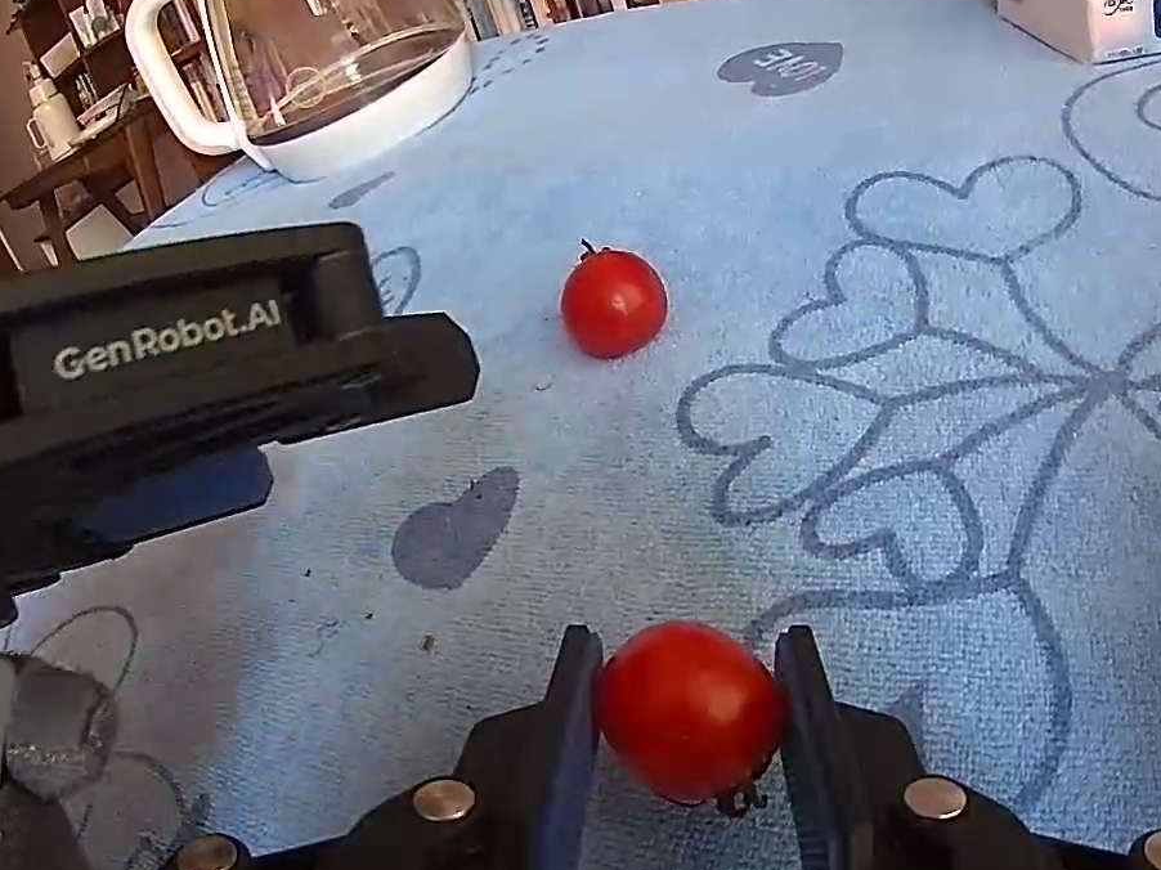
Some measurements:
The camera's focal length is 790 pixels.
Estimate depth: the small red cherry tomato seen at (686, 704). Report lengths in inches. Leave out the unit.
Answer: 4
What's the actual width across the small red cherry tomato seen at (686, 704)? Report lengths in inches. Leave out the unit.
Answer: 1
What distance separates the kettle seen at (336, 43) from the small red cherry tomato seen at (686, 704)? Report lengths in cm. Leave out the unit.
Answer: 43
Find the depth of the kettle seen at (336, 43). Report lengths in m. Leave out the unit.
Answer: 0.38
